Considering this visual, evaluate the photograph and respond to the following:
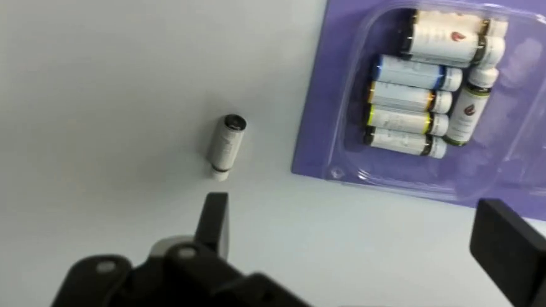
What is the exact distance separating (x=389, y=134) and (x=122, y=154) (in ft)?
0.983

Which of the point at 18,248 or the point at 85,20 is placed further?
the point at 18,248

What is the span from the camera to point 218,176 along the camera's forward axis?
523 millimetres

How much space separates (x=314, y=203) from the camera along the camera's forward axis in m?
0.538

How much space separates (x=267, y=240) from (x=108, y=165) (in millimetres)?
216

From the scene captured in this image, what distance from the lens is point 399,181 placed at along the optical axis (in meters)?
0.504

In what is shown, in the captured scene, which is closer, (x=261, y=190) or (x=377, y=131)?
(x=377, y=131)

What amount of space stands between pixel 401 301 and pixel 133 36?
47.7 cm

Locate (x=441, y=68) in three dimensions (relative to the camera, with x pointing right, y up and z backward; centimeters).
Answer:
(14.6, 7.4, -39.8)

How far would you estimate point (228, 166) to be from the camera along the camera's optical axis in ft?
1.647

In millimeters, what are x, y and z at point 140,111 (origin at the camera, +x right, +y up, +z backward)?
(-142, 45, -488)

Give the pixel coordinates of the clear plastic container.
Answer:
[514,120]

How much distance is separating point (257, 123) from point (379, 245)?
224 millimetres

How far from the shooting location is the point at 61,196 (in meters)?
0.573

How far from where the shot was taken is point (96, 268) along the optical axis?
0.104m

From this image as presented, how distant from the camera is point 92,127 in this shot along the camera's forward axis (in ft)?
1.661

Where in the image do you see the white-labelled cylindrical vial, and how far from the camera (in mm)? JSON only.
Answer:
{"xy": [227, 147], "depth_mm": 481}

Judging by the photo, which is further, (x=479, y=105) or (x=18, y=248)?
(x=18, y=248)

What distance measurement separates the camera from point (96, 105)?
48.8 centimetres
